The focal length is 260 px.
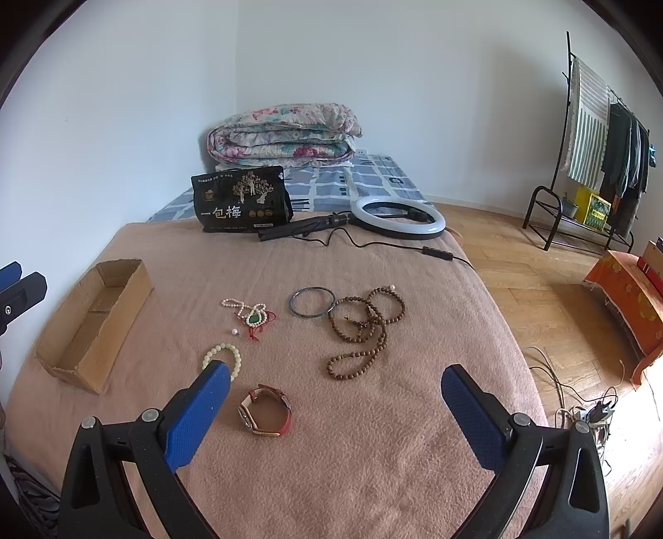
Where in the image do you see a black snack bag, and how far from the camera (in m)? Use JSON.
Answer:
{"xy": [243, 199], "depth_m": 0.525}

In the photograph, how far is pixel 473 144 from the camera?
136.6cm

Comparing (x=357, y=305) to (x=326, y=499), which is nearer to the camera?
(x=326, y=499)

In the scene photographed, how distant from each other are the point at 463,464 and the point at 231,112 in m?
1.810

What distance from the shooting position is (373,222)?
56.4 centimetres

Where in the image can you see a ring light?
(397, 217)

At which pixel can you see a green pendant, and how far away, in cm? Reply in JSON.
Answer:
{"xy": [254, 319], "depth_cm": 36.1}

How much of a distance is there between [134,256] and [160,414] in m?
0.629

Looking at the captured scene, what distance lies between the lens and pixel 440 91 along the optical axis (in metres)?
1.166

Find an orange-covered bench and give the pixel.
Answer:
[630,290]

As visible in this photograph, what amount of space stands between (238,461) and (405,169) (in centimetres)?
175.2

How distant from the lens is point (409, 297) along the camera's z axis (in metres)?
0.405

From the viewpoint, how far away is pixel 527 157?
1.324 meters

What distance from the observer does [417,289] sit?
16.61 inches

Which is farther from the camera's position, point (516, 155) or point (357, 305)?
point (516, 155)

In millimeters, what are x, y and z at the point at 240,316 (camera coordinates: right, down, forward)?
(-139, 43, 364)

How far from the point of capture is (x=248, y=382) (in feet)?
0.922

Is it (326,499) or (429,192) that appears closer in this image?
(326,499)

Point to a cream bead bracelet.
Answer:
[221,356]

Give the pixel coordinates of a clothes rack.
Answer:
[567,103]

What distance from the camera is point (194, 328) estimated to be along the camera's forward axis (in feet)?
1.122

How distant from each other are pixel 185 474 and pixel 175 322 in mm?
238

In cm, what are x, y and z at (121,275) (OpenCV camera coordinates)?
(-43.5, -2.7, 38.8)
